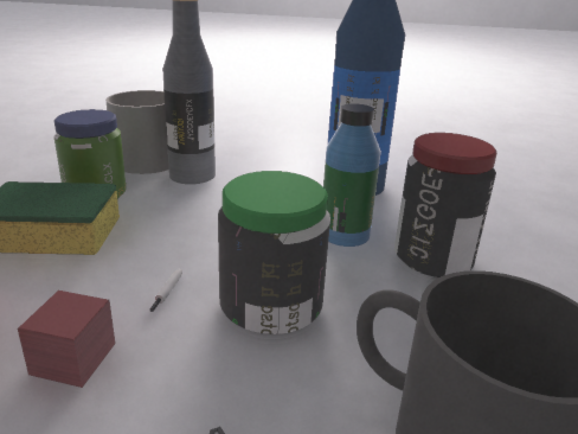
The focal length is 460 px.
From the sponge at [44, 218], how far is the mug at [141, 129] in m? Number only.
0.20
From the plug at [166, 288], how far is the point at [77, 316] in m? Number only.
0.09
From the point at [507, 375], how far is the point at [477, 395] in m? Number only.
0.10
